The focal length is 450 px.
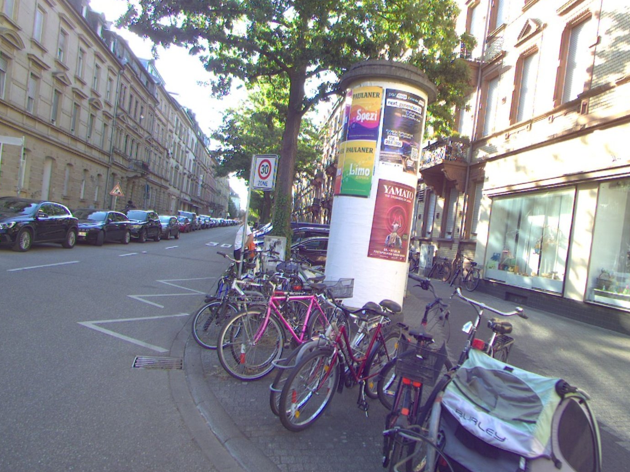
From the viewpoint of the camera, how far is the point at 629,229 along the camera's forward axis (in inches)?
388

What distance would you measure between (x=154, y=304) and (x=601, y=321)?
361 inches

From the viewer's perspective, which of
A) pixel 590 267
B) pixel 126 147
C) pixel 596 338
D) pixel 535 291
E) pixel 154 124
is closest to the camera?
pixel 596 338

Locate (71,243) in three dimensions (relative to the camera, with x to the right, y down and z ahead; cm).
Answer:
(-833, 28, 1664)

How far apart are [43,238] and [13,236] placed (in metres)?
1.46

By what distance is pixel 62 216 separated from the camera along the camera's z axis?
15897mm

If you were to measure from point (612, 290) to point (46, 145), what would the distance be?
29.5 m

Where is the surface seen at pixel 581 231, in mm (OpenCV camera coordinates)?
(6384, -111, 10169)

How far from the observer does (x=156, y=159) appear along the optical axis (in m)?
55.4

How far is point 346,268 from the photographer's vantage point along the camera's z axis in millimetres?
7203

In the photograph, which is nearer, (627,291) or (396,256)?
(396,256)

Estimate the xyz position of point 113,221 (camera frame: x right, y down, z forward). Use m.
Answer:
(-8.53, -0.57, 20.43)

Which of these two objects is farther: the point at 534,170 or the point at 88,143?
the point at 88,143

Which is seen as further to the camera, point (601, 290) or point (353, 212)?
point (601, 290)

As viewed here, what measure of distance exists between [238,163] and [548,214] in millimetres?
25118

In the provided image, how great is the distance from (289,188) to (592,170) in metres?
7.80

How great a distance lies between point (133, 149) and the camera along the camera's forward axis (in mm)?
45519

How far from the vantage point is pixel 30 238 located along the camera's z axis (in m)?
14.2

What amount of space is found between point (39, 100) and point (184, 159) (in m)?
47.3

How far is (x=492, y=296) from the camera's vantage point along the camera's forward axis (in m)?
13.8

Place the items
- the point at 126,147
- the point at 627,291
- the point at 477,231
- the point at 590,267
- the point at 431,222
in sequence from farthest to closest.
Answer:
the point at 126,147 > the point at 431,222 > the point at 477,231 > the point at 590,267 > the point at 627,291

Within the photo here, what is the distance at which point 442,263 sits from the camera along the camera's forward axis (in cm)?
1839

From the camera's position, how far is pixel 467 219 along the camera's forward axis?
16.8m
